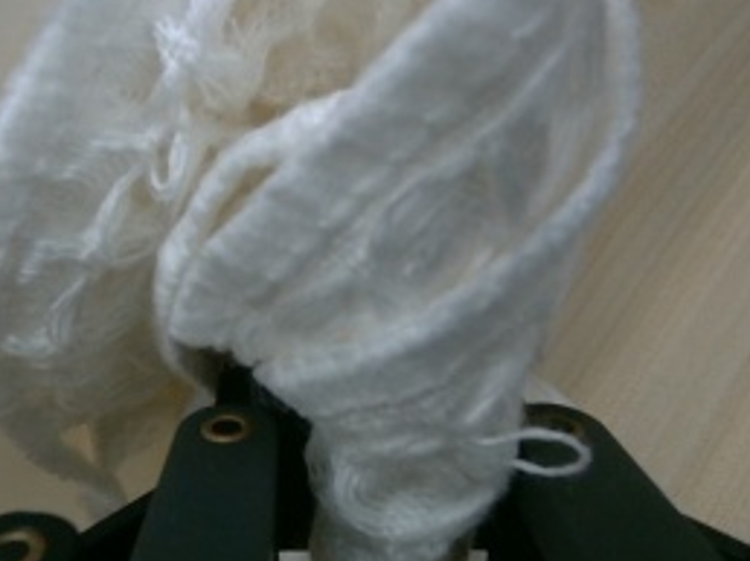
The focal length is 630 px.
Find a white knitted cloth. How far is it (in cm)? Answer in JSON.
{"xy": [286, 184], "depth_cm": 5.9}
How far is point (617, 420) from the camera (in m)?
0.15
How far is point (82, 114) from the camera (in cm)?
7.3
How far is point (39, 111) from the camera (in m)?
0.07
